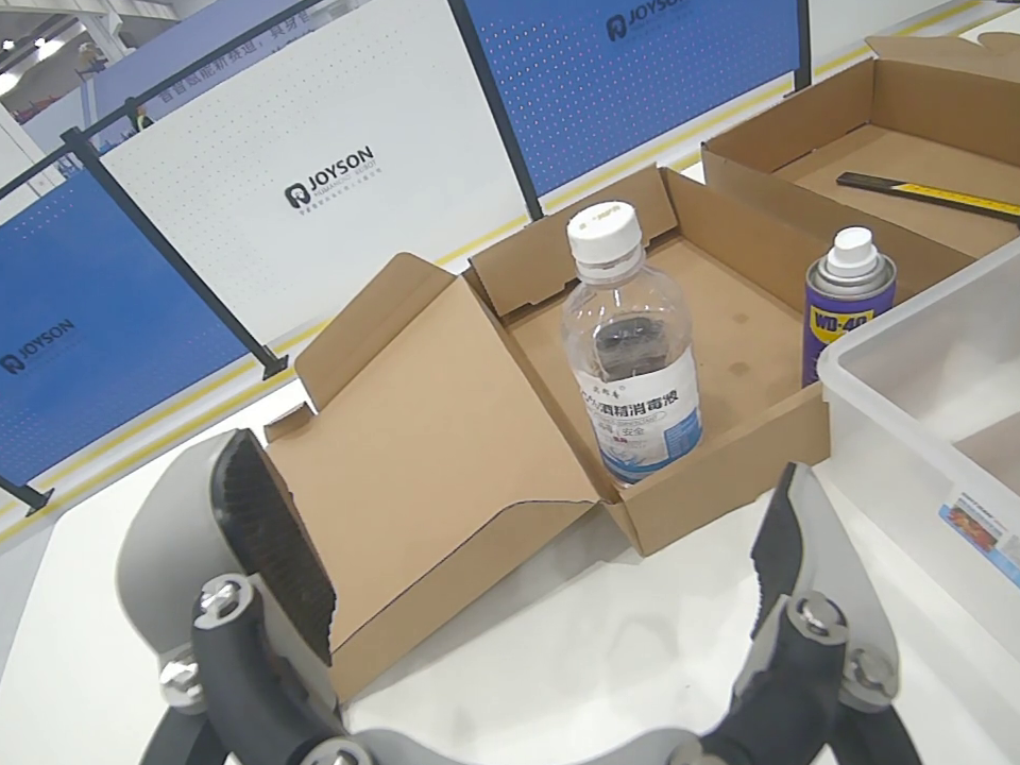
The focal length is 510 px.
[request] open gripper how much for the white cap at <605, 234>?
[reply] 1.2 inches wide.
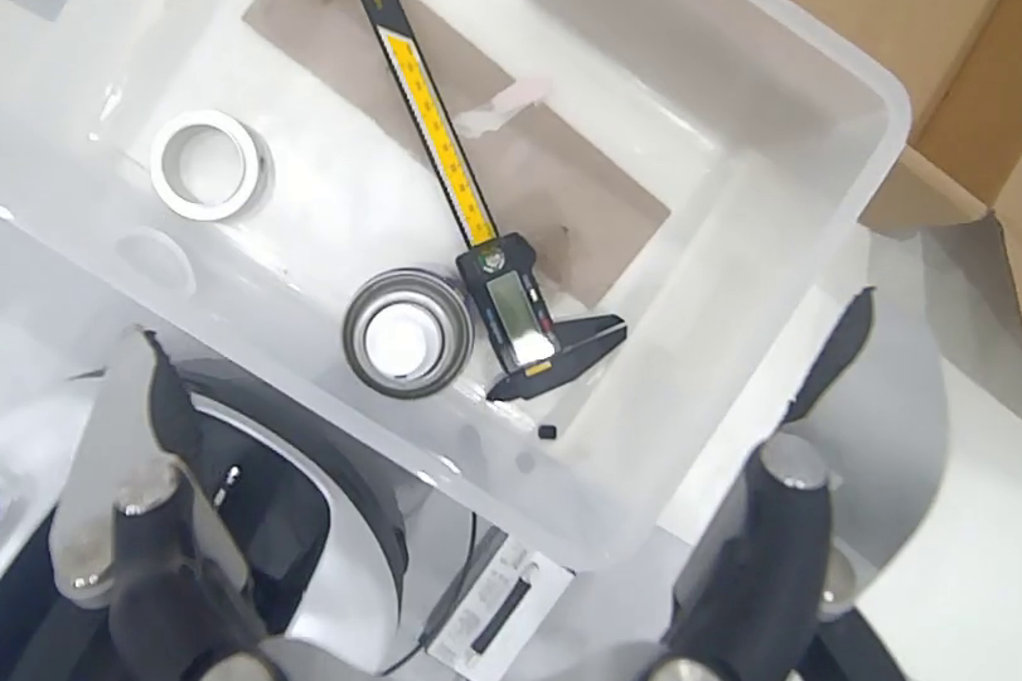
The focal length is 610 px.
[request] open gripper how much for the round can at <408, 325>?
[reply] 1.6 inches wide.
